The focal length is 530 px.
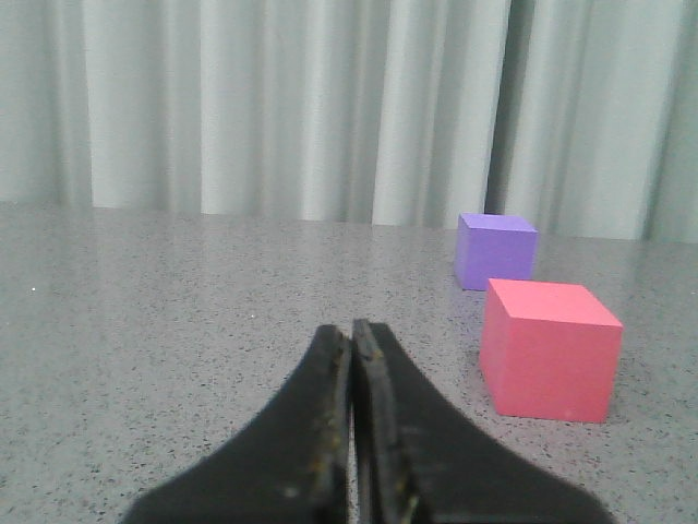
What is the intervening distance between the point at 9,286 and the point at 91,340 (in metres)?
0.135

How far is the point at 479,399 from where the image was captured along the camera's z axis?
12.51 inches

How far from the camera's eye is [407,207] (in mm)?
724

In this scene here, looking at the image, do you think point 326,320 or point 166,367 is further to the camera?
point 326,320

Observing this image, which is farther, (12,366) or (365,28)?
(365,28)

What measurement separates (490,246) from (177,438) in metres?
0.312

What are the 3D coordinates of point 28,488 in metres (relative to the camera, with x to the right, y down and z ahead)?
(-0.138, 0.108, 0.231)

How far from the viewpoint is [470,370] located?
1.142ft

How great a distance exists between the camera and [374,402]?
0.290 ft

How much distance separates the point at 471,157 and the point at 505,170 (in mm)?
56

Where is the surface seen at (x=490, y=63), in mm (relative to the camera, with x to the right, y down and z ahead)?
(173, -214, 663)

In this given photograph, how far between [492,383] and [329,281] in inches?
8.12

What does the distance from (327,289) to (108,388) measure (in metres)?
0.205

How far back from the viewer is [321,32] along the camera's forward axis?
654mm

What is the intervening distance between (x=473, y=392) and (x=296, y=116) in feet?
1.572

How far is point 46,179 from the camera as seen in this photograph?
73.4 centimetres

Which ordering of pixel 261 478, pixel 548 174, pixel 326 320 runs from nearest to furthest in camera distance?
pixel 261 478 → pixel 326 320 → pixel 548 174

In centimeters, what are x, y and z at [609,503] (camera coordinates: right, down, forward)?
(11.6, 11.9, 24.1)

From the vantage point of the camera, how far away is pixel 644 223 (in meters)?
0.723

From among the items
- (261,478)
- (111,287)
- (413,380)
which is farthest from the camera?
(111,287)

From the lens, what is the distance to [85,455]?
0.253m

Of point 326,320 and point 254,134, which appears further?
point 254,134

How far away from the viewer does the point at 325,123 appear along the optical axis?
0.689m
